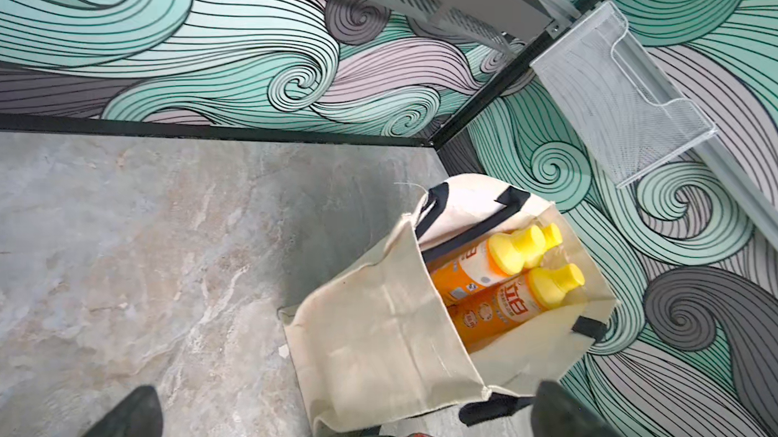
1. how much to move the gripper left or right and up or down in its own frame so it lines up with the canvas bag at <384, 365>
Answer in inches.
1.4in to the right / 8.2in down.
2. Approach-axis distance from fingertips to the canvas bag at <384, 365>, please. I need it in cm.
17.6cm.
